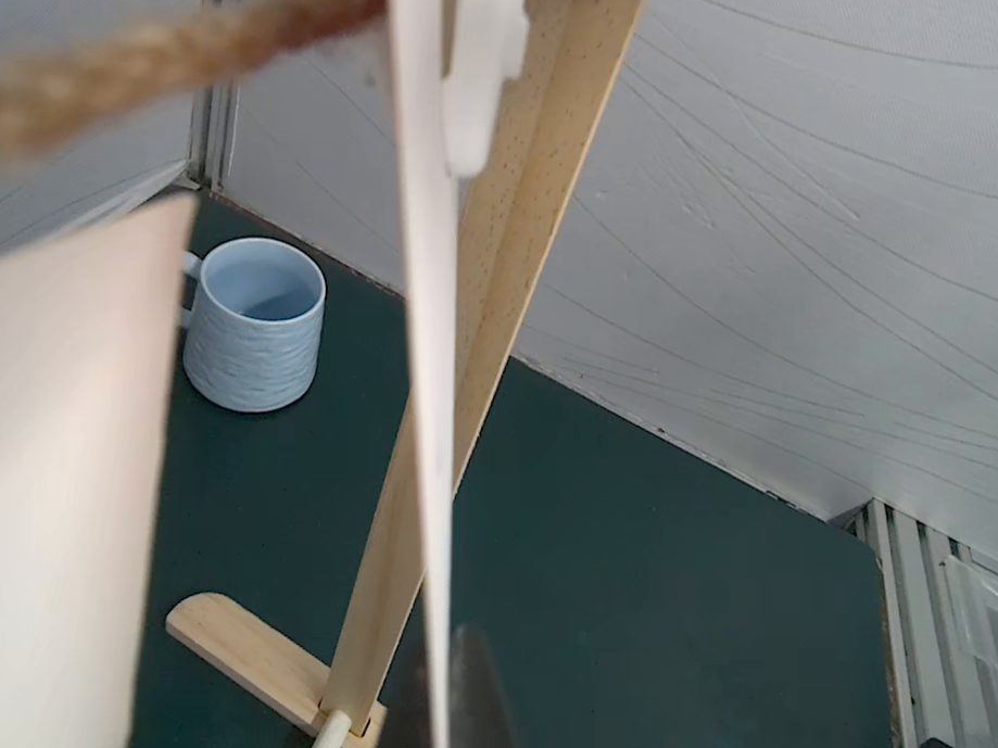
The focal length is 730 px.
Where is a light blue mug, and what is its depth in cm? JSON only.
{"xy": [260, 376], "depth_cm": 53.2}
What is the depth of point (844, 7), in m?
0.51
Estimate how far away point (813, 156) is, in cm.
56.0
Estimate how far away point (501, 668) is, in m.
0.46
